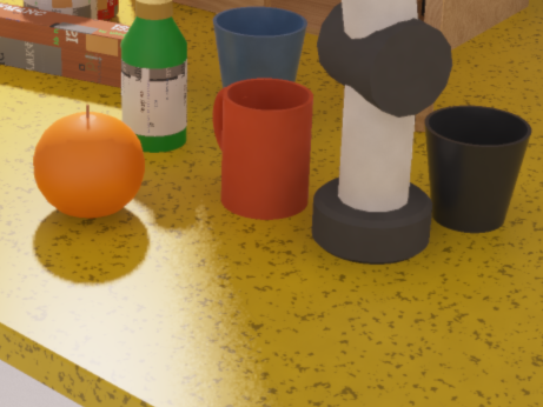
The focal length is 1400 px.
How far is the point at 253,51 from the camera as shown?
1194 mm

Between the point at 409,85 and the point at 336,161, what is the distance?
8.62 inches

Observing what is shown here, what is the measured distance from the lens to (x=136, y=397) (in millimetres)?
839

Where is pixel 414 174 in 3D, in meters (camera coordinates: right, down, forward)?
(0.116, -0.023, 1.139)

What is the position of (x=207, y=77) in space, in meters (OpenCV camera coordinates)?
(-0.060, -0.119, 1.321)

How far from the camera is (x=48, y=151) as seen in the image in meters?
1.013

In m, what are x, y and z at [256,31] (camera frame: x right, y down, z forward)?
(-0.014, -0.155, 1.263)

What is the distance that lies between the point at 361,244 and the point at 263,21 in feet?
1.118

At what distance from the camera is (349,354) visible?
0.889 metres

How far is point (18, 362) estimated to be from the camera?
909mm

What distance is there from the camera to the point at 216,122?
1111 mm

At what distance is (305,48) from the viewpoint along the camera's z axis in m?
1.400

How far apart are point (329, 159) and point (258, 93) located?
0.110m

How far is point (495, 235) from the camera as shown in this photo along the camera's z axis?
1045mm

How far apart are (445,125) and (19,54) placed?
0.451m

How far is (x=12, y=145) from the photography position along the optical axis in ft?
3.819
